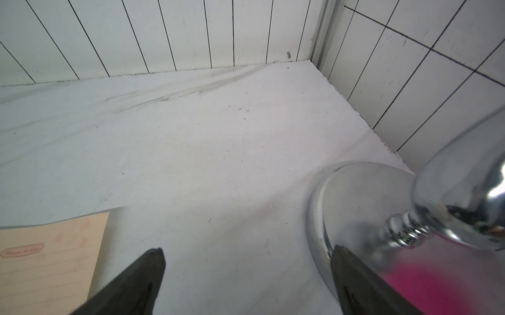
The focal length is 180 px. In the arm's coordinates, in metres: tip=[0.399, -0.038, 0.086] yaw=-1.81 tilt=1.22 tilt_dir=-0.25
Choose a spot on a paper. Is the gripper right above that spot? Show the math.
Paper: at (50, 254)
Spot straight below the gripper: (244, 284)
Error right in the picture ≈ -0.169 m
Error up in the picture ≈ 0.017 m
Picture right, in the arm's axes = (cos(yaw), sin(yaw)) = (cos(-1.81), sin(-1.81)) = (-0.237, -0.972)
Picture up, in the arm's axes = (-sin(yaw), cos(yaw)) = (0.972, -0.237)
Move = error right * picture right + error up * picture up = -0.169 * (-0.237, -0.972) + 0.017 * (0.972, -0.237) = (0.057, 0.160) m
New position = tip + move = (0.399, -0.038) + (0.057, 0.160) = (0.456, 0.122) m
Length of the move = sqrt(0.057^2 + 0.160^2) = 0.170 m
Lined up (within 0.02 m)? 0.170 >= 0.02, so no
